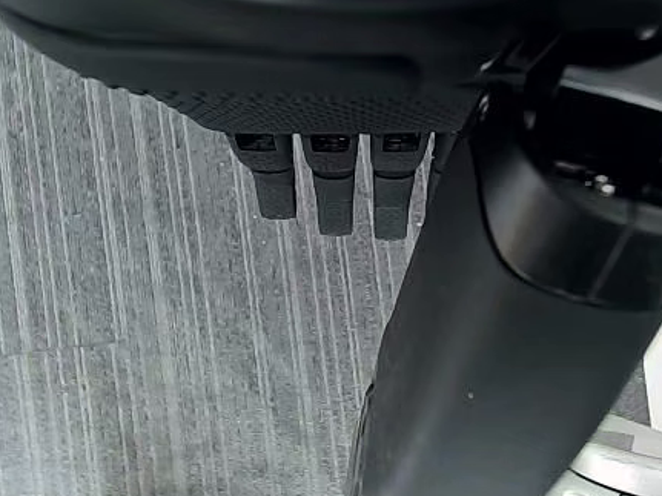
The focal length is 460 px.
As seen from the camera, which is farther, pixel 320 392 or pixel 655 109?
pixel 320 392

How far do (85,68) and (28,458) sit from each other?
664mm

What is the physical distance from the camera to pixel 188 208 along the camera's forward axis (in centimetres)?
57.2

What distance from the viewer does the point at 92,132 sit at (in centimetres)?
57.0

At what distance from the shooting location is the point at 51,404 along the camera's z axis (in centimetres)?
58.1

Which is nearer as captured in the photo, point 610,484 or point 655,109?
point 655,109

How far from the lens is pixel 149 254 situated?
1.884ft

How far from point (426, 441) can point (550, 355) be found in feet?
0.100

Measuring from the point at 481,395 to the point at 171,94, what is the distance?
2.61 inches

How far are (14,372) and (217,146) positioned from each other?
35.0 cm

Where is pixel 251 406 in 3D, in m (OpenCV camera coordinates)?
(-0.094, 0.190, 0.578)

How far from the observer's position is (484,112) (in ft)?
0.198

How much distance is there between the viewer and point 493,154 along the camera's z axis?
0.190ft

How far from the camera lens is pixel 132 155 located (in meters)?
0.570

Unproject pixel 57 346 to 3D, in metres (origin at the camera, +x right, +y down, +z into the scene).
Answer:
(-0.315, 0.113, 0.578)

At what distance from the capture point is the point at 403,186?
0.500 ft

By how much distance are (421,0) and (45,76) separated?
2.125 ft

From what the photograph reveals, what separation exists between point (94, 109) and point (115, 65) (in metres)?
0.580

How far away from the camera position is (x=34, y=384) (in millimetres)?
580

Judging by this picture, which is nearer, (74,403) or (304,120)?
(304,120)

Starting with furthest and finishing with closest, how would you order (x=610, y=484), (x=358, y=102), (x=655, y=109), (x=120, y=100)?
1. (x=120, y=100)
2. (x=610, y=484)
3. (x=358, y=102)
4. (x=655, y=109)

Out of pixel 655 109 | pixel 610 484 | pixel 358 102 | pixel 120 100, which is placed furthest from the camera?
pixel 120 100

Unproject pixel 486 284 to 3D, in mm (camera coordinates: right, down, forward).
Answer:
(21, 5, 61)
